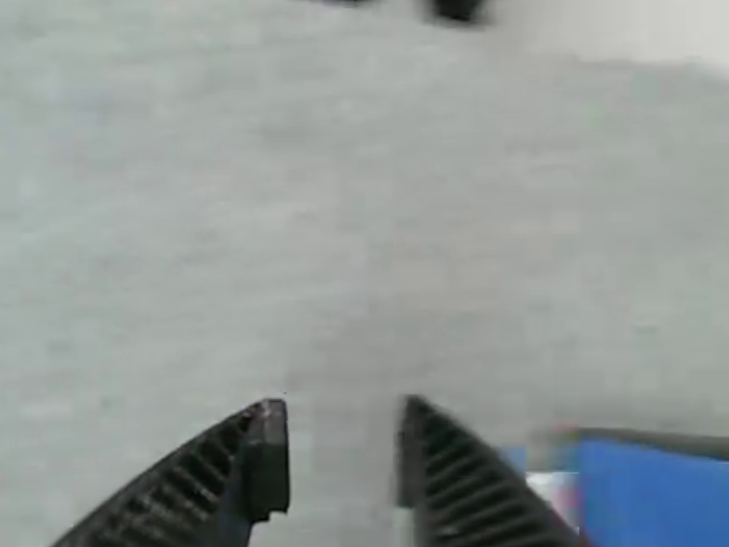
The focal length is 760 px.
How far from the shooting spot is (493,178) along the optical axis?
0.308 metres

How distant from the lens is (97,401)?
0.223m

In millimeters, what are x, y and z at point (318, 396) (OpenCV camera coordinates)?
(-15, 41, 249)

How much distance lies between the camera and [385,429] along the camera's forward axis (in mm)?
253

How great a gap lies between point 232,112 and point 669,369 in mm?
195

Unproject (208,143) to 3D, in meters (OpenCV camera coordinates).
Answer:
(-0.055, -0.046, 0.267)

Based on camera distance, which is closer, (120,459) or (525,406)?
(120,459)

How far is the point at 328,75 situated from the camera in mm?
296

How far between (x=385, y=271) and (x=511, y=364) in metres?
0.057

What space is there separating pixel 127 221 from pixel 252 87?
0.240ft

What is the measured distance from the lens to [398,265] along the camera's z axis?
277mm

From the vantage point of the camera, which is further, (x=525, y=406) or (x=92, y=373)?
(x=525, y=406)

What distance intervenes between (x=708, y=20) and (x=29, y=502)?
84.1cm

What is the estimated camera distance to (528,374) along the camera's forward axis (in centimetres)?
28.0

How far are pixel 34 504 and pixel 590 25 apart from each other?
940 millimetres

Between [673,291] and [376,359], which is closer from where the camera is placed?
[376,359]

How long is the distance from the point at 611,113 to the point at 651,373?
0.386 ft

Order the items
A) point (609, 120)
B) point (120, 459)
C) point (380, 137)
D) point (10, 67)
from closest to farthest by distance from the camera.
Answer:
point (120, 459), point (10, 67), point (380, 137), point (609, 120)

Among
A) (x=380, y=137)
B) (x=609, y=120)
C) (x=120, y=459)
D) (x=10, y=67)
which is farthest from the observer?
(x=609, y=120)

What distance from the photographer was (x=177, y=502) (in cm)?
9.9

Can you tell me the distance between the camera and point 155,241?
0.812ft

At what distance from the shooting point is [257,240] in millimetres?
261

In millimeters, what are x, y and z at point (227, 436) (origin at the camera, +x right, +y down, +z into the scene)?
(-22, 26, 118)
